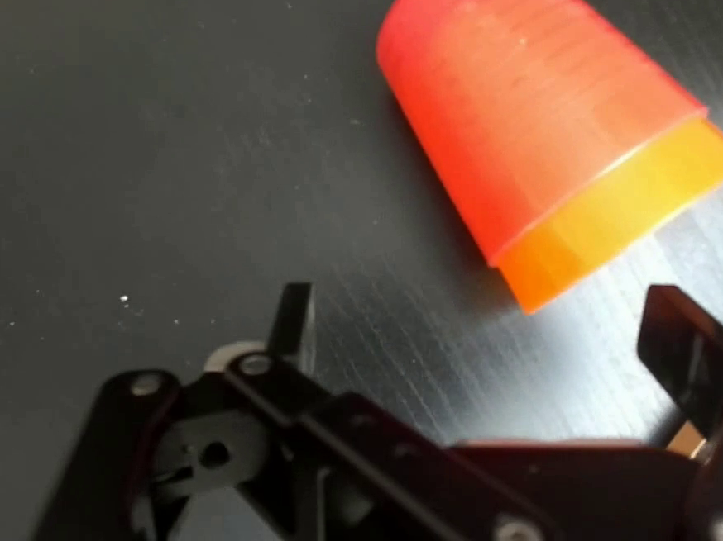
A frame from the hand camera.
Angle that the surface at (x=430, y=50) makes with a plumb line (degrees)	44
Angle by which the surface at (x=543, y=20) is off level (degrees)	20
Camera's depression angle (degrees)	86
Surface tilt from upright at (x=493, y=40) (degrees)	67
